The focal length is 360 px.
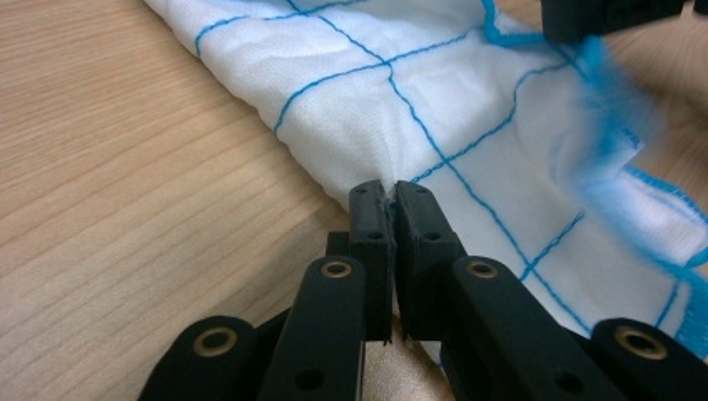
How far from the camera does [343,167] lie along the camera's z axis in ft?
0.336

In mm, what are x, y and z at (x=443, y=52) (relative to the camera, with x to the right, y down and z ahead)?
(42, -67, 165)

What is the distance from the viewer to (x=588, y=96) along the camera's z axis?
0.177 m

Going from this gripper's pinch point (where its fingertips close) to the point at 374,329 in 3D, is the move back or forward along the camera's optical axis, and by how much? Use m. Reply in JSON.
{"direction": "back", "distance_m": 0.034}

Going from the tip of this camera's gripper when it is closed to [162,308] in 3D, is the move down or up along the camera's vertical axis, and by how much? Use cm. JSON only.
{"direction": "down", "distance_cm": 2.2}

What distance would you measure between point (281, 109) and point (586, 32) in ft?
0.356

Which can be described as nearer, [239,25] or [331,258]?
[331,258]

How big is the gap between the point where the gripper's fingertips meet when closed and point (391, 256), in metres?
0.035

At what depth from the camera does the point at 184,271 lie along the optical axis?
10.1cm

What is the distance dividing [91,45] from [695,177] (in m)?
0.264

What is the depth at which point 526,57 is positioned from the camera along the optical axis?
176 millimetres

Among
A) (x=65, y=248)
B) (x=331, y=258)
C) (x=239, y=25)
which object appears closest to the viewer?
(x=331, y=258)

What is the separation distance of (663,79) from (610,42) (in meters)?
0.036

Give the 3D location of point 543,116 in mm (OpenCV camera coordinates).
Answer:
(86, -38, 162)

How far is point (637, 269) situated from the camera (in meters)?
0.127

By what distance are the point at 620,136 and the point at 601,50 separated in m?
0.066

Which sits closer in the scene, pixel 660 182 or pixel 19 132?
pixel 19 132

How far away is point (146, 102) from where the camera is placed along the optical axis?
125 mm

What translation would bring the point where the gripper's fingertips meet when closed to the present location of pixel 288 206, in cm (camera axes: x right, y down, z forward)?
(-3.2, -0.5, 0.5)

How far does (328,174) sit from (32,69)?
0.110 metres

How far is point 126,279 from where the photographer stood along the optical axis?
0.097m

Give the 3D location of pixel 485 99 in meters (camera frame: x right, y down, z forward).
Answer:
(0.058, -0.044, 0.158)

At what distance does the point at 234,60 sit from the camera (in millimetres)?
112

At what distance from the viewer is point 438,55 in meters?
0.163

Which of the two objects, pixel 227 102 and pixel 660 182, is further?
pixel 660 182

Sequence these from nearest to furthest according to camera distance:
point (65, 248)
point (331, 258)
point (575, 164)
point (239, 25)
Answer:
1. point (331, 258)
2. point (65, 248)
3. point (239, 25)
4. point (575, 164)

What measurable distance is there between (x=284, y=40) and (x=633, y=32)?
22.6 centimetres
